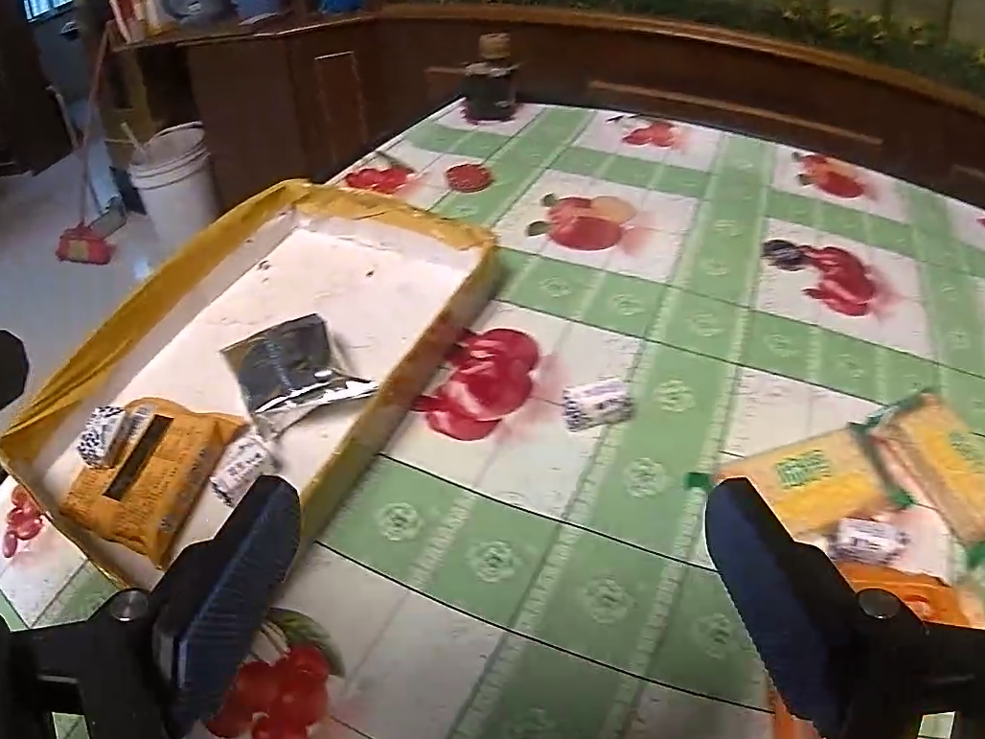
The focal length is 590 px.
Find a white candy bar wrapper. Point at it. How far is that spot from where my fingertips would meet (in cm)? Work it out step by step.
Where the fingertips would meet: pixel (504, 485), depth ~ 12.9 cm
White candy bar wrapper: pixel (592, 404), depth ~ 29.3 cm
Forward = object depth - fingertip depth = 29.3 - 12.9 = 16.4 cm
Right of the fingertips ~ 4.5 cm
Down from the fingertips ~ 0.5 cm
Total distance = sqrt(forward**2 + right**2 + down**2) = sqrt(16.4**2 + 4.5**2 + 0.5**2) = 17.0 cm
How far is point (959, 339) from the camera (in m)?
0.339
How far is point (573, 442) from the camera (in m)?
0.297
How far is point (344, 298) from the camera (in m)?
0.389
